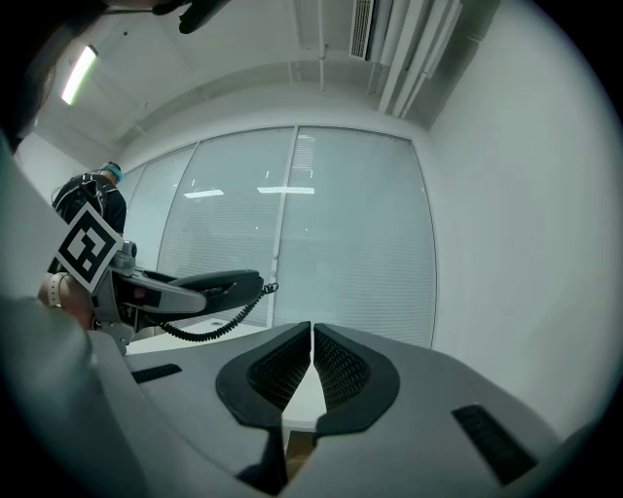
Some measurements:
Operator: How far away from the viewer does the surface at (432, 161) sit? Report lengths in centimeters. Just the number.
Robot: 100.3
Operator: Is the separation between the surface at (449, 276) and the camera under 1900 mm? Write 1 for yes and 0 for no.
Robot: 1
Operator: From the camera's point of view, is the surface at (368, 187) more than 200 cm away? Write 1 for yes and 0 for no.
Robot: 0
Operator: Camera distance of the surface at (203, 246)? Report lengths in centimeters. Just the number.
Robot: 88.7
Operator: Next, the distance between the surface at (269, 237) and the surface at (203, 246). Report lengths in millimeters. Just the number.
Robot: 489
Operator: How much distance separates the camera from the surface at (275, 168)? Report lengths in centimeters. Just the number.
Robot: 99.3
